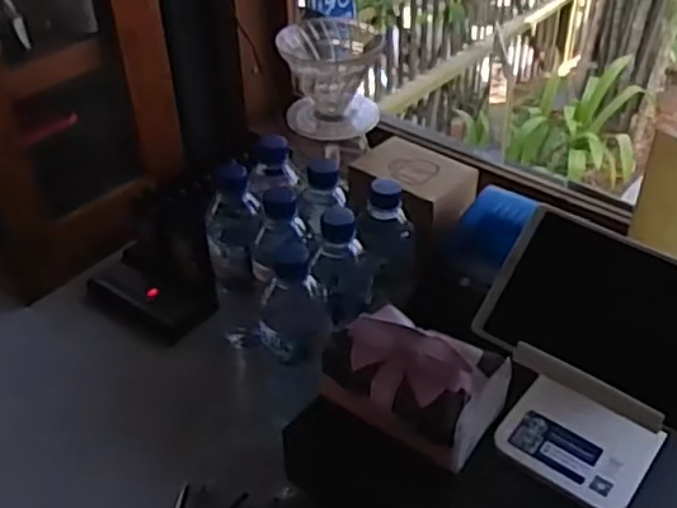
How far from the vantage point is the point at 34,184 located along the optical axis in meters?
0.927

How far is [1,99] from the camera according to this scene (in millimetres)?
857

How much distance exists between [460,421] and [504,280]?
0.121 metres

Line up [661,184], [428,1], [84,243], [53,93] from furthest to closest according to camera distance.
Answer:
[428,1] > [84,243] > [53,93] > [661,184]

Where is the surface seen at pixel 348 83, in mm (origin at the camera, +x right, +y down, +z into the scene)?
(11, -183, 811)

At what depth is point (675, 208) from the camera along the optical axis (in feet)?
2.206

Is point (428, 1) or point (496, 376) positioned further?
point (428, 1)

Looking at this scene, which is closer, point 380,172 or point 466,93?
point 380,172

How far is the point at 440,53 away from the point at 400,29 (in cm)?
28.2

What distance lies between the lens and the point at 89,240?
3.284 feet

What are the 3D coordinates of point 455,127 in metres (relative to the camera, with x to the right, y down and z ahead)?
(0.448, -0.484, 2.874)

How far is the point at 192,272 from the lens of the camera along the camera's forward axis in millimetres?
890

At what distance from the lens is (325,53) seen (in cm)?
85.6

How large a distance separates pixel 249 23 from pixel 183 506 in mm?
655

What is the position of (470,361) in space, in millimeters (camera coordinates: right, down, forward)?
(110, 89, 621)

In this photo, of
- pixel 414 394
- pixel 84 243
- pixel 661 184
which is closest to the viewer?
pixel 414 394

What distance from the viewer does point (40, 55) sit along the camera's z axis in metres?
0.869

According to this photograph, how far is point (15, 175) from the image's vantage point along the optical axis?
90.8cm

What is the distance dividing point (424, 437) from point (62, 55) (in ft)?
1.998

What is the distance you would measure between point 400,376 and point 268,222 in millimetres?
197

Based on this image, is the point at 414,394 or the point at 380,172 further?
the point at 380,172

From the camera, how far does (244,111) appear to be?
1128mm

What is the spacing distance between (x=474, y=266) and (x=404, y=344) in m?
0.137
